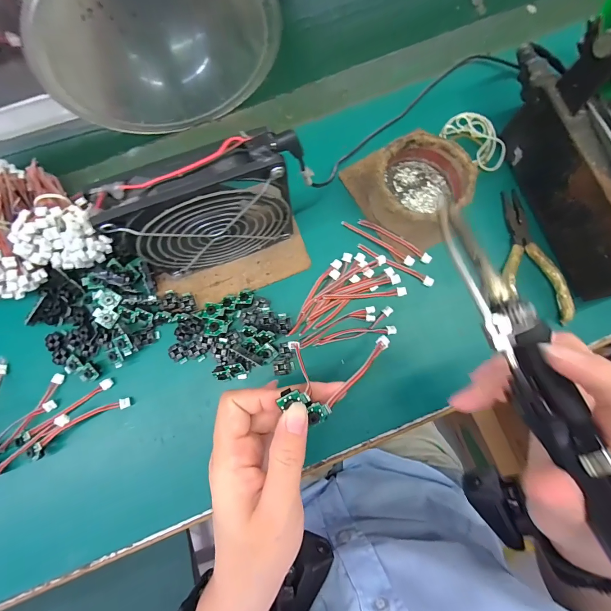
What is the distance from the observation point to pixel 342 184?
12.38 inches

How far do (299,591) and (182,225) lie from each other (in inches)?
10.49

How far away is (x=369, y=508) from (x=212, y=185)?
367 mm

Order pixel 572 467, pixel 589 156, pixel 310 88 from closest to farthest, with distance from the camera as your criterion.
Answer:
pixel 572 467
pixel 589 156
pixel 310 88

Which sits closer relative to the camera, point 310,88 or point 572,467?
point 572,467

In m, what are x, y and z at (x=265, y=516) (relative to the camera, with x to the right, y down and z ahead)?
(-0.021, 0.109, 0.166)

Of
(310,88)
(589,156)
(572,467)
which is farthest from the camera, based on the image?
(310,88)

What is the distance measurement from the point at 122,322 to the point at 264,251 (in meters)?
0.141

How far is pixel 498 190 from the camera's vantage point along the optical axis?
1.030 feet

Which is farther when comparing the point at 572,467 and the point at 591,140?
the point at 591,140

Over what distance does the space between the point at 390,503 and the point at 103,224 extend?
1.295ft

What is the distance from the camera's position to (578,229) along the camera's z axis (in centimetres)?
27.0

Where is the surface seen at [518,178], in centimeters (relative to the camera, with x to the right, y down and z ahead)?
(20.6, -12.3, 30.9)

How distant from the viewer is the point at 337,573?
246 millimetres

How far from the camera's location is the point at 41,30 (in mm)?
193

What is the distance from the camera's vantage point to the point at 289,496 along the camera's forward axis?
16.8 cm

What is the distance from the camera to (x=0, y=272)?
257 millimetres

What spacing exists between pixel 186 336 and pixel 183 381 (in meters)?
0.042

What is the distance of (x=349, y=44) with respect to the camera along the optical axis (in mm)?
371

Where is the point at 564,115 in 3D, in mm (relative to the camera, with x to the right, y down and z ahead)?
(203, -149, 251)

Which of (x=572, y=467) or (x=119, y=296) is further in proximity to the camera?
(x=119, y=296)

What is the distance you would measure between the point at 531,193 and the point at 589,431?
245 millimetres

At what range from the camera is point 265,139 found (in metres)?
0.186
